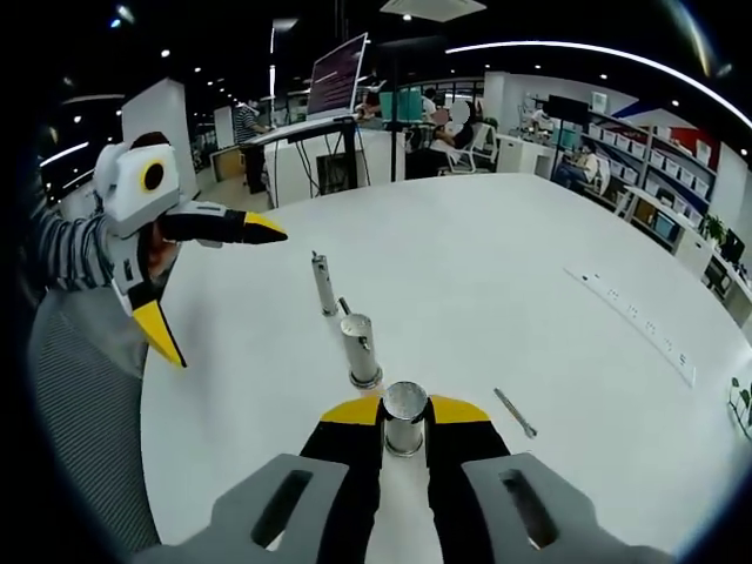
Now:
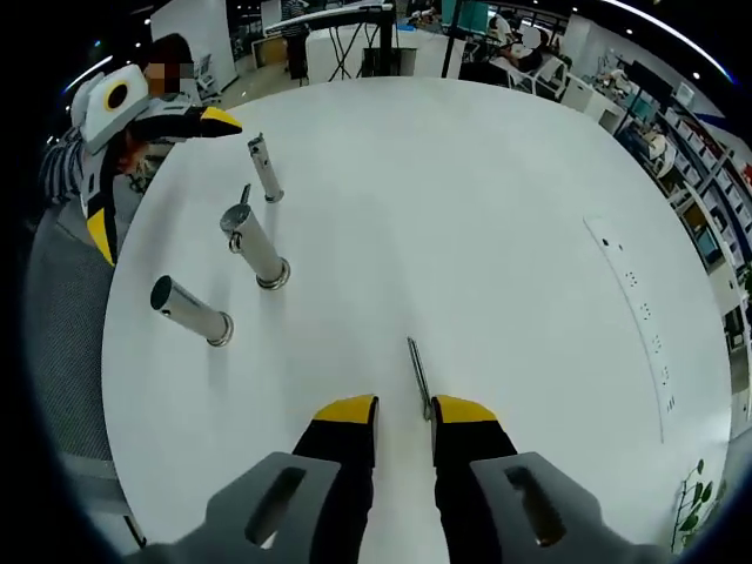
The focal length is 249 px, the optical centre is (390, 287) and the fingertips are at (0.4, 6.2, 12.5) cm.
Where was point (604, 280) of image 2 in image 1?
[592, 304]
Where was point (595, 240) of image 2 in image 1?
[576, 279]
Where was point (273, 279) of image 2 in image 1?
[370, 379]
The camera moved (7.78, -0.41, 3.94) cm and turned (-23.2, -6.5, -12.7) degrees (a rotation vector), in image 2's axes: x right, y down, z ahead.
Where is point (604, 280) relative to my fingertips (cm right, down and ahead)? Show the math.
Same point in image 1: (592, 304)
Lens distortion: too large to triangulate
Depth ≈ 17.9 cm
Right of the camera ≈ 21.2 cm
Down from the camera ≈ -0.7 cm
Offset = (right, down, depth) - fingertips = (21.2, -0.7, 17.9) - (0.4, 6.2, 12.5) = (20.8, -6.9, 5.4) cm
If I closed now, would that point be between the fingertips? no
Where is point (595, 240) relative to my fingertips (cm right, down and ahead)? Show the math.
Same point in image 1: (576, 279)
Lens distortion: too large to triangulate
Depth ≈ 20.1 cm
Right of the camera ≈ 22.4 cm
Down from the camera ≈ -5.2 cm
Offset = (right, down, depth) - fingertips = (22.4, -5.2, 20.1) - (0.4, 6.2, 12.5) = (22.0, -11.4, 7.6) cm
If I closed now, would that point be between the fingertips? no
